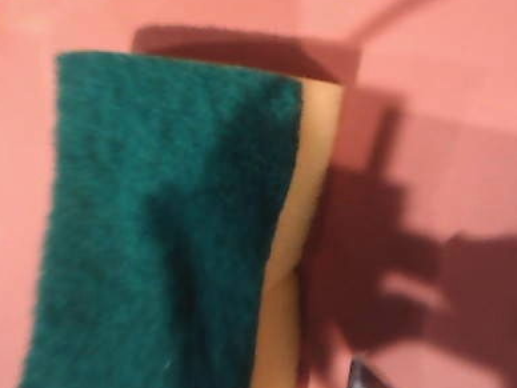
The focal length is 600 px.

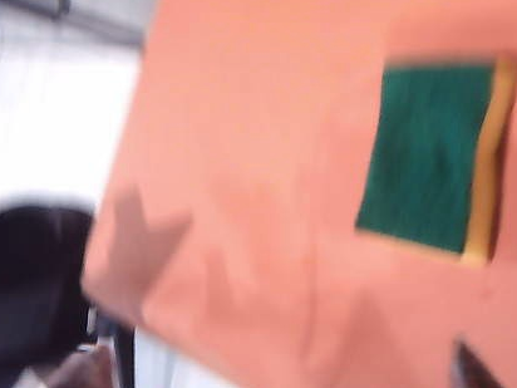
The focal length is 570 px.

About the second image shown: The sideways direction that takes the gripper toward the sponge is right.
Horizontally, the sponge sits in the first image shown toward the left.
